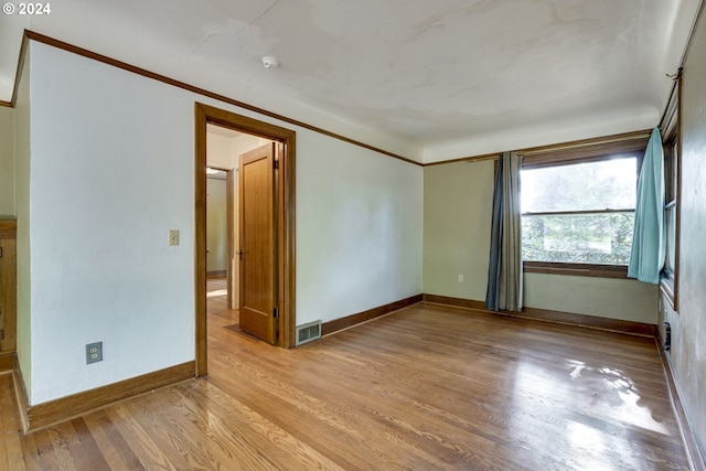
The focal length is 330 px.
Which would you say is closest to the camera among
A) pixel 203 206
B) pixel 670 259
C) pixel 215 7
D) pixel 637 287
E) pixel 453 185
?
pixel 215 7

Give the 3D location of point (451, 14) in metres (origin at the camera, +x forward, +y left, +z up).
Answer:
(2.02, -0.60, 1.35)

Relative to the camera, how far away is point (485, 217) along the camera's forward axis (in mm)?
4770

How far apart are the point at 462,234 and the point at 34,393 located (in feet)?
15.6

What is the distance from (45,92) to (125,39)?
24.1 inches

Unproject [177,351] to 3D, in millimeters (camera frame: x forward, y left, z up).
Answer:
(2480, 1322, -870)

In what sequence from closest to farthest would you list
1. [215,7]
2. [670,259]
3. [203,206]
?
[215,7], [203,206], [670,259]

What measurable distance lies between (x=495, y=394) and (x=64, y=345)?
112 inches

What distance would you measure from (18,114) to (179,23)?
60.7 inches

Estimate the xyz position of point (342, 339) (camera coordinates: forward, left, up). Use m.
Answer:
(3.60, 0.11, -1.13)

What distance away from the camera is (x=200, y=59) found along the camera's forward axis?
2539 millimetres

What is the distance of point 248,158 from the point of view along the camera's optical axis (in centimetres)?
384

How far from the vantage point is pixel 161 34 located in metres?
2.23

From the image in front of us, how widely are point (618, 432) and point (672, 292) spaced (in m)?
1.26

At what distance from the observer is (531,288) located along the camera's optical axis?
439 centimetres

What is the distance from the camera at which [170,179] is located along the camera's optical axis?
243cm

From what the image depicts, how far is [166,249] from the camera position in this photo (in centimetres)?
241

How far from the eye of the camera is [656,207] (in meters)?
3.15

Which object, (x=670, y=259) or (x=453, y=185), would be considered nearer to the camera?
(x=670, y=259)

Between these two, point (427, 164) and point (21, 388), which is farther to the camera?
point (427, 164)

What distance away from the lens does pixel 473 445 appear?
1.80 meters

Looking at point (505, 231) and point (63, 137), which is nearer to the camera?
point (63, 137)

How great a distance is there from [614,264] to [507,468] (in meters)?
3.35
